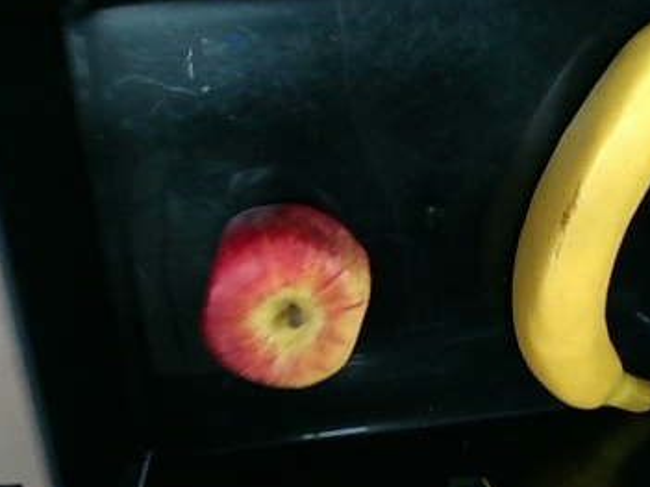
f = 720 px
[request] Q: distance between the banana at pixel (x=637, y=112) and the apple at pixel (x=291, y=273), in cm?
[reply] roughly 15.4 centimetres
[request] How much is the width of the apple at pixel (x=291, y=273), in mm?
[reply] roughly 60 millimetres
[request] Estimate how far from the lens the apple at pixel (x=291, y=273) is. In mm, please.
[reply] roughly 266 millimetres
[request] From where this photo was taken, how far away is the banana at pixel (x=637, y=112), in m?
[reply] roughly 0.286 metres
